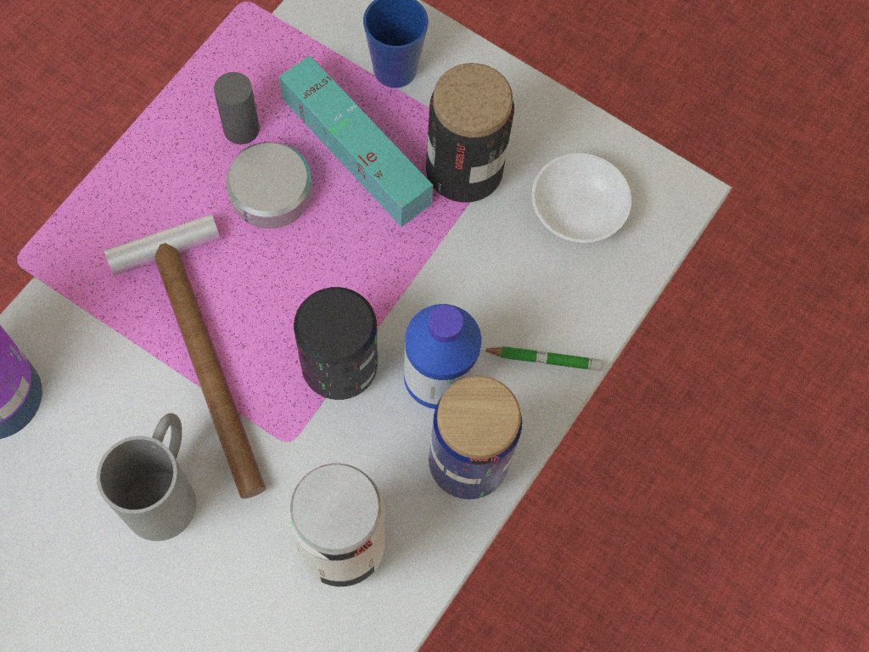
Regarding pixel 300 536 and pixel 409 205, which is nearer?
pixel 300 536

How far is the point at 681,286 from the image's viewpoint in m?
2.14

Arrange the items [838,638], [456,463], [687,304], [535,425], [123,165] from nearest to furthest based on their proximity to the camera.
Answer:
[456,463]
[535,425]
[123,165]
[838,638]
[687,304]

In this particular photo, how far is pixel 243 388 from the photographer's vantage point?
1183 millimetres

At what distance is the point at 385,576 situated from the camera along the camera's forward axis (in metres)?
1.12

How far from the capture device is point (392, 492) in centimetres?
115.2

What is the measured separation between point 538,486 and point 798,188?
2.418 feet

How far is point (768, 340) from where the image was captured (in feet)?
6.91

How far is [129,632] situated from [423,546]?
0.27m

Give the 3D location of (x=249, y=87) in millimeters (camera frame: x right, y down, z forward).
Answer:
(-182, -235, 1215)

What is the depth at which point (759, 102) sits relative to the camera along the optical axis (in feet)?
7.48

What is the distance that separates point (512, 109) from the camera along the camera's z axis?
1.16m

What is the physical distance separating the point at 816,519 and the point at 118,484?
1.28 meters

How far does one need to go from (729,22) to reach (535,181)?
126.3 cm

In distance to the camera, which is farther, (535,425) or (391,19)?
(391,19)

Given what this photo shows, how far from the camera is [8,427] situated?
3.738 feet

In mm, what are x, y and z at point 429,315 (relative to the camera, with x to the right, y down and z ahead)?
(-4, -9, 1064)
